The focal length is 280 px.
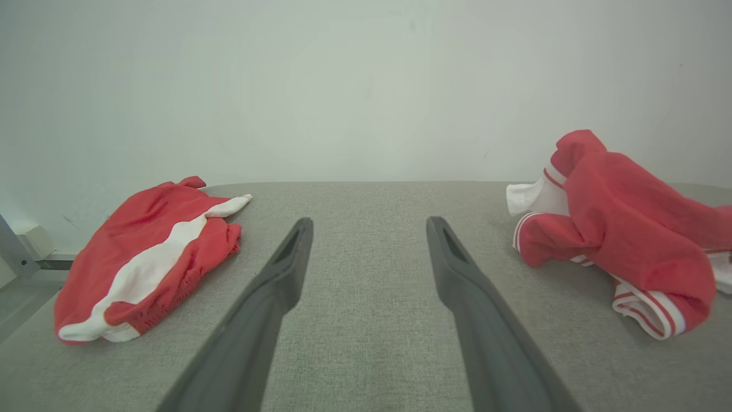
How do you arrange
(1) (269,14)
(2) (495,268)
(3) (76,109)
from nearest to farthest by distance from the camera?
1. (2) (495,268)
2. (1) (269,14)
3. (3) (76,109)

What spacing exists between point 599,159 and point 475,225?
5.74 inches

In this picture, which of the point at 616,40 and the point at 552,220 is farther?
the point at 616,40

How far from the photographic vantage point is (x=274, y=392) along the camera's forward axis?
188 millimetres

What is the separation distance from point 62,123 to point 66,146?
5.6cm

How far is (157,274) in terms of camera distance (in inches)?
10.04

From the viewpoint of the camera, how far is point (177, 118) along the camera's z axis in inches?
23.73

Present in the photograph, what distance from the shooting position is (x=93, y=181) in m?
0.669

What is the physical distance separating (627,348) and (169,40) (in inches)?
32.30

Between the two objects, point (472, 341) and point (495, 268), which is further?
point (495, 268)

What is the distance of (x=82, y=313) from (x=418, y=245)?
0.317 m

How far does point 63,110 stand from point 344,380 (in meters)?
0.862

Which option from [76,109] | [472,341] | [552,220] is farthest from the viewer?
[76,109]

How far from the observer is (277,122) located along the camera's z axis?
1.999ft

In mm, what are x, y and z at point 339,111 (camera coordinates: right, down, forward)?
(-60, -233, 598)

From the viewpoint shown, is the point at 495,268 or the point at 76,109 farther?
the point at 76,109

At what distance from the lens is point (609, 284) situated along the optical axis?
0.849 feet

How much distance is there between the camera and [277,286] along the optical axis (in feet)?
0.263

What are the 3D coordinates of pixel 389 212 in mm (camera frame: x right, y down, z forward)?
(31, -8, 380)

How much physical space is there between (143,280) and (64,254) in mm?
854

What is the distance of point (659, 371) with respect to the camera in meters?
0.192

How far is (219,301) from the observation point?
25.4 cm

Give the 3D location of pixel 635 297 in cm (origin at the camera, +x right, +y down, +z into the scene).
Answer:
(22.1, 6.5, 21.9)
